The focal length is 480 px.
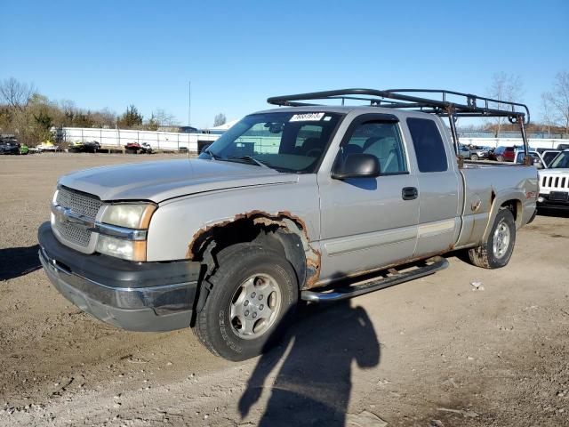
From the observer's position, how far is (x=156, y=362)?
3666 millimetres

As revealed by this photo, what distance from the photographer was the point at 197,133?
66188 millimetres

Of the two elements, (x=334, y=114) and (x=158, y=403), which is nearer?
(x=158, y=403)

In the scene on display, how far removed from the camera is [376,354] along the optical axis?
12.8 feet

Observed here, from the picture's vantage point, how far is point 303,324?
4.46 meters

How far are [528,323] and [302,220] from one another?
8.43 ft

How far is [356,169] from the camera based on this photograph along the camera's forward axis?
3930mm

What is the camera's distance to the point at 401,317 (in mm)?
4715

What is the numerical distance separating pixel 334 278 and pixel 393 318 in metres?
0.85

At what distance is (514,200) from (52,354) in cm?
580

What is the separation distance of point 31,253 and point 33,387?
356 centimetres

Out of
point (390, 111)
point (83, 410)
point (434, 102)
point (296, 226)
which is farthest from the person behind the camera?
point (434, 102)

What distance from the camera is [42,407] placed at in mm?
3002

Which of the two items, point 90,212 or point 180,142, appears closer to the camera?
point 90,212

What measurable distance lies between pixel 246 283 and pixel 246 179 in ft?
2.57

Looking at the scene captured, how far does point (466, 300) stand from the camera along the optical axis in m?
5.29

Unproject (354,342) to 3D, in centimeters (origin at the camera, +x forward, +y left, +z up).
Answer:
(411, -60, -110)

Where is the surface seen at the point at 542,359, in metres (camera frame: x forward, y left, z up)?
(3.86, -2.07, -1.17)

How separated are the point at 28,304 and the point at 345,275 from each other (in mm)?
3054

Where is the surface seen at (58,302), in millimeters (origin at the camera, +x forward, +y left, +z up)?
(4727, 2224, -878)

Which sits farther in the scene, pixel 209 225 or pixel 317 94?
pixel 317 94

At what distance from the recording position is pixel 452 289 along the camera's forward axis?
564 centimetres

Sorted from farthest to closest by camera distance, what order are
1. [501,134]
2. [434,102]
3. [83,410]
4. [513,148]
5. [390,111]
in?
[501,134] → [513,148] → [434,102] → [390,111] → [83,410]
